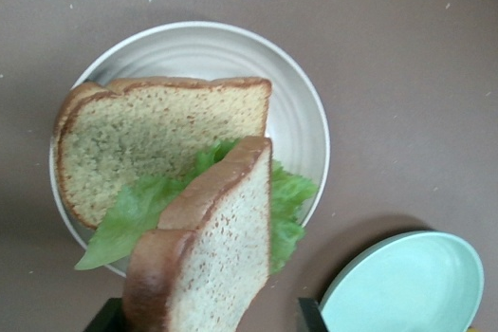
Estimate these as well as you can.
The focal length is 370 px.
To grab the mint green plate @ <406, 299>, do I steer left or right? I'm going with right.
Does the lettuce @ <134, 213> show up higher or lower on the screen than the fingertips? In the image, the lettuce @ <134, 213> appears higher than the fingertips.
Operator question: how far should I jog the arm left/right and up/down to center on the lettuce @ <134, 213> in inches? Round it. The move is 2 in to the left and 1 in up.
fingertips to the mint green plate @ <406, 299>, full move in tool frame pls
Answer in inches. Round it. The fingertips will meet the mint green plate @ <406, 299> after a gripper-frame move of 8 in to the right, 4 in down and 9 in forward.
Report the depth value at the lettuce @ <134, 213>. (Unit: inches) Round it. Looks like 9 in.
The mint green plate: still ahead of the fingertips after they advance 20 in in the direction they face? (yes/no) no
